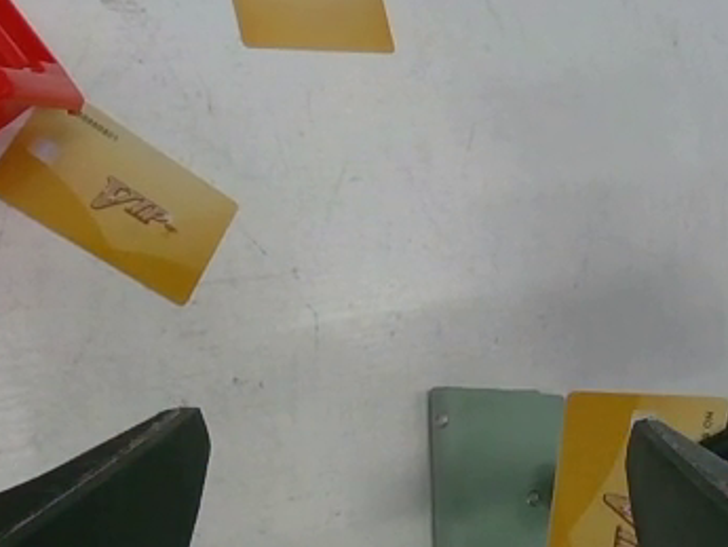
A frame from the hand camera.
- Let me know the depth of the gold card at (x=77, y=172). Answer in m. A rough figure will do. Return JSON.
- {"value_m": 0.32}
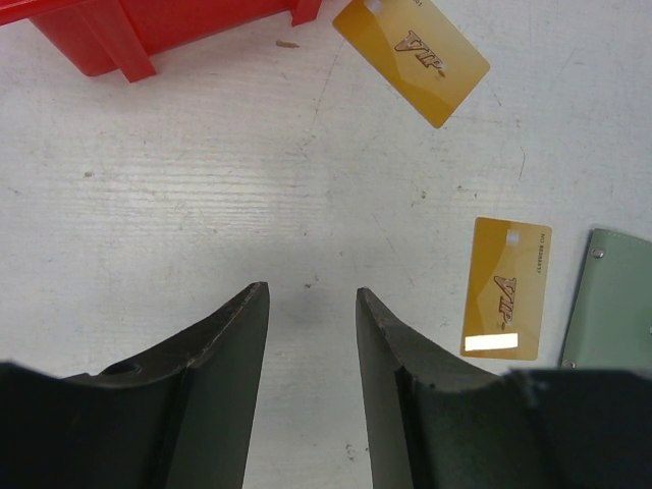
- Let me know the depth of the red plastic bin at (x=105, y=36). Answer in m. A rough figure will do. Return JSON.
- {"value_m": 0.15}
